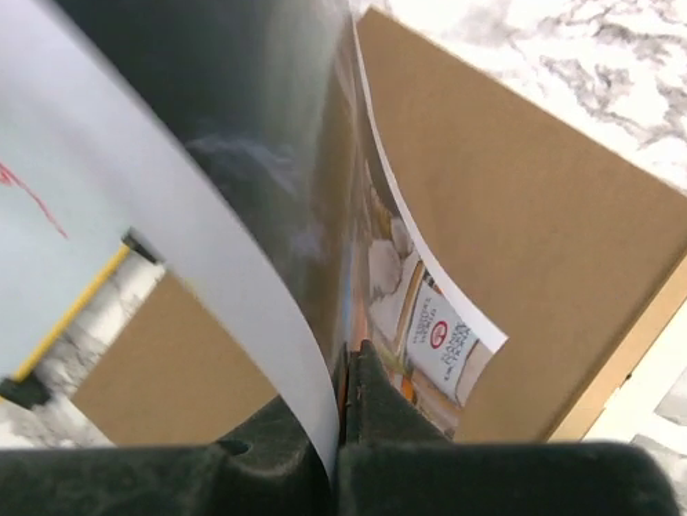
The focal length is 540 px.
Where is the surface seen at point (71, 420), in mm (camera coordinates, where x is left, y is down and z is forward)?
(218, 130, 439)

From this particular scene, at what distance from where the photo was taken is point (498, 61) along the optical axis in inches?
16.38

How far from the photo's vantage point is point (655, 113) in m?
0.38

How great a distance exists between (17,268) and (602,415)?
1.389ft

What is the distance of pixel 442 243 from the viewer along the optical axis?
0.40 meters

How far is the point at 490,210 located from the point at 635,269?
10.9 centimetres

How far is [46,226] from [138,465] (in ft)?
1.36

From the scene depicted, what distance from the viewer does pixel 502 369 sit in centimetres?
37.1

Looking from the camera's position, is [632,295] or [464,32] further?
[464,32]

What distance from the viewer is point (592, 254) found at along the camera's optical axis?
372 mm

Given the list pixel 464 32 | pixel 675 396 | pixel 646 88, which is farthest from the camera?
pixel 464 32

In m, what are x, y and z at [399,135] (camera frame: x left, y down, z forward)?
(-0.044, -0.094, 0.422)

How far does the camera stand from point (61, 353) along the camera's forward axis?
45.2 cm

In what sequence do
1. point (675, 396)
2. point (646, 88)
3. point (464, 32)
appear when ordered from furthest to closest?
point (464, 32)
point (646, 88)
point (675, 396)

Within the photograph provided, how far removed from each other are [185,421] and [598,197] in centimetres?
34.9

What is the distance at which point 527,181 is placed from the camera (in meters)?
0.39

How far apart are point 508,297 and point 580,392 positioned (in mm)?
81

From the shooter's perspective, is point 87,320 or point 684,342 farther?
point 87,320

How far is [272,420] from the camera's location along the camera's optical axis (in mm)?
89

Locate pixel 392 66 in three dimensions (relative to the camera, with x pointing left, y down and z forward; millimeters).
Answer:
(-39, -152, 434)

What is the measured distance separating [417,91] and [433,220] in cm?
10.5

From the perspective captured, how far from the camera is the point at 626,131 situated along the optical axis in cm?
38.4
